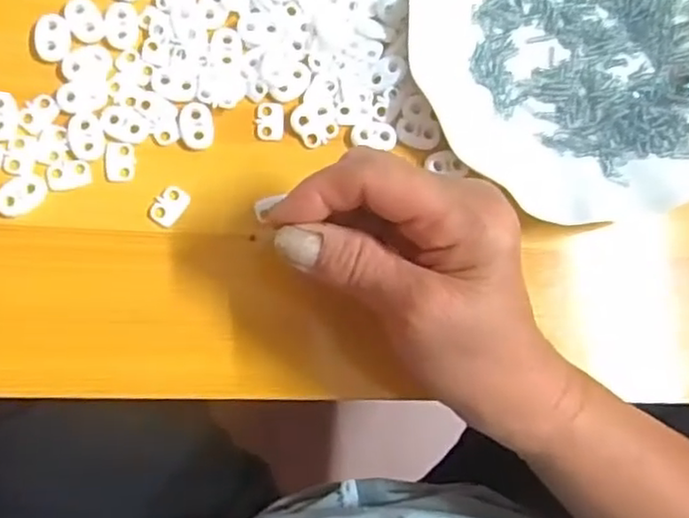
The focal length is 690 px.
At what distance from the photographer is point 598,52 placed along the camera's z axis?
362 mm

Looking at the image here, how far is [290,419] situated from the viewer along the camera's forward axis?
0.82 meters

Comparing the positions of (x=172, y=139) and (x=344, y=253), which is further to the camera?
(x=172, y=139)

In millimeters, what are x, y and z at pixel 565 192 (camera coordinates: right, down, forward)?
(108, -33, 340)

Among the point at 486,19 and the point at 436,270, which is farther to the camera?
the point at 486,19

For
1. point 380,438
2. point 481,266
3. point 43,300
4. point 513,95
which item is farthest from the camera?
point 380,438

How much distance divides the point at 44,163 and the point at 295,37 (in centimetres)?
13.3

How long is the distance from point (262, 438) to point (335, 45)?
575 millimetres

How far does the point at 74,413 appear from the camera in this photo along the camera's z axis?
32.3 cm

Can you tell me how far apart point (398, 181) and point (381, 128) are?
10.0 centimetres

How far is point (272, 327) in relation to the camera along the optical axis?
325 mm

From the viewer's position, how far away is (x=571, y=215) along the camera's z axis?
0.34 m

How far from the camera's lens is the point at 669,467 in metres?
0.30

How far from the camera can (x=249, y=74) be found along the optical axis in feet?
1.09

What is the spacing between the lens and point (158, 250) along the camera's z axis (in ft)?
1.06

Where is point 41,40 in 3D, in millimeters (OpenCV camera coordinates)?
(-143, -103, 319)

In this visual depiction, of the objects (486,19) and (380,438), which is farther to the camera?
(380,438)

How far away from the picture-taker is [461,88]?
0.34 meters

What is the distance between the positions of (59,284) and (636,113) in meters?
0.30

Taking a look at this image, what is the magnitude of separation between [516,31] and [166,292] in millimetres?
222

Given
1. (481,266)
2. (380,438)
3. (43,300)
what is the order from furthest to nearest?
(380,438) → (43,300) → (481,266)

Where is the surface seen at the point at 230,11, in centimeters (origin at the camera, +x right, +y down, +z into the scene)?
(-5.6, -12.3, 33.4)

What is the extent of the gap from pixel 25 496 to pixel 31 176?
0.475 ft
